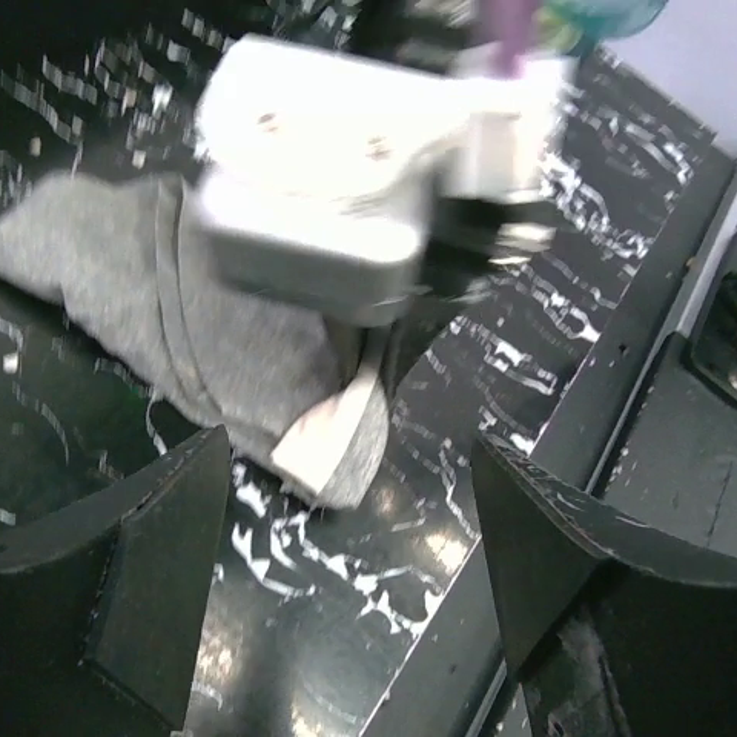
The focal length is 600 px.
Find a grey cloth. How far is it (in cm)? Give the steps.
Pixel: (111, 252)
Edge pixels: (36, 189), (325, 400)
Size in pixels = √((325 − 36)² + (400 − 189)²) = 358 px
True size ≈ 16.0 cm
Distance = focal length × true size / size in pixels = 600 × 16.0 / 358 = 26.8 cm
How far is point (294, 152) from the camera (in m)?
0.10
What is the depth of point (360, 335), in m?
0.23
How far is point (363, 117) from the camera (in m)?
0.11
